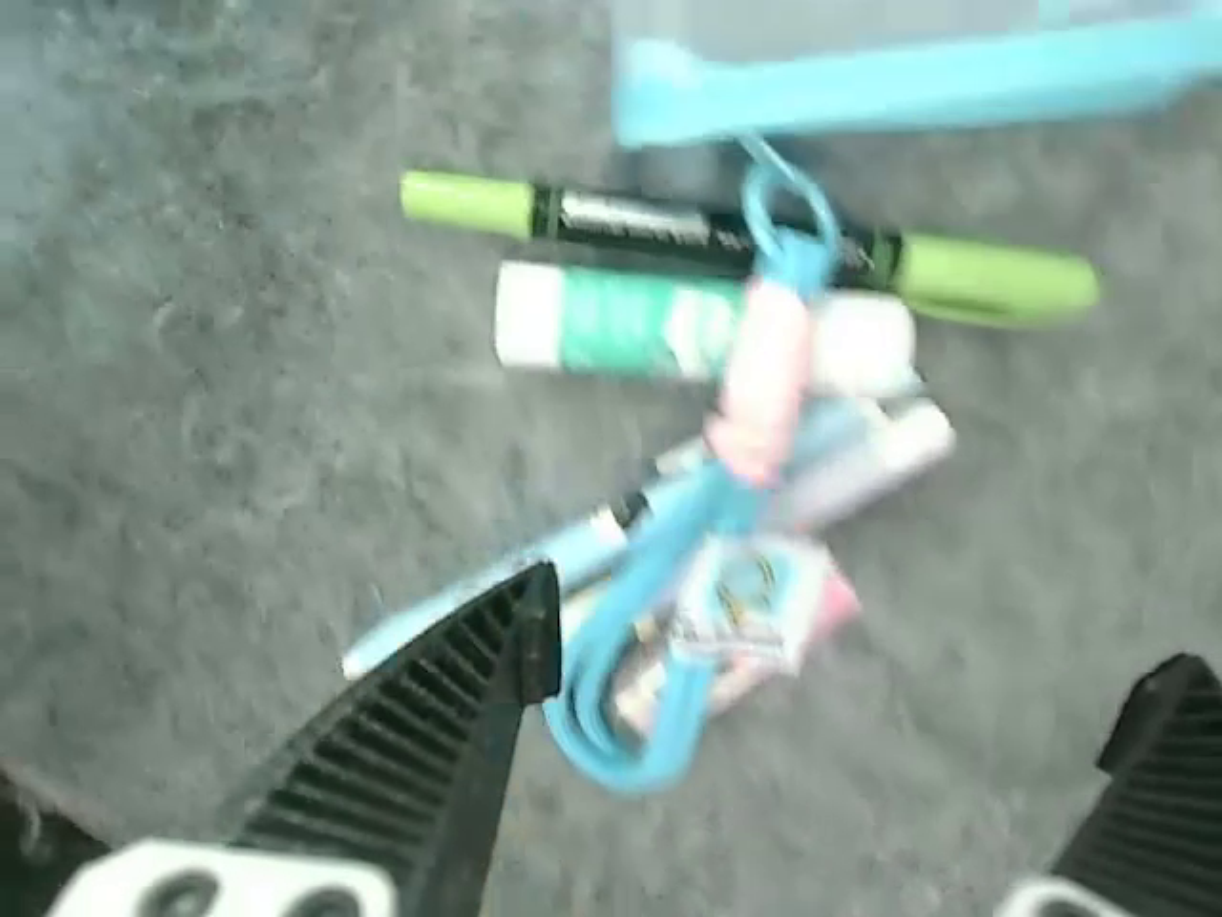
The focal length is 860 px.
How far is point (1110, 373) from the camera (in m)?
0.19
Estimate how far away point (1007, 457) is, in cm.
20.0
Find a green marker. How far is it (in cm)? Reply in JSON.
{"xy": [957, 281], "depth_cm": 17.8}
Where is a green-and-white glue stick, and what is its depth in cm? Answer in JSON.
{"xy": [566, 319], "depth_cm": 17.6}
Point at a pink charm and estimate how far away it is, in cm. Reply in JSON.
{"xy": [766, 377], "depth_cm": 16.9}
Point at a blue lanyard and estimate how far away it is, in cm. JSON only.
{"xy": [718, 505], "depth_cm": 18.1}
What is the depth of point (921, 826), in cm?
23.1
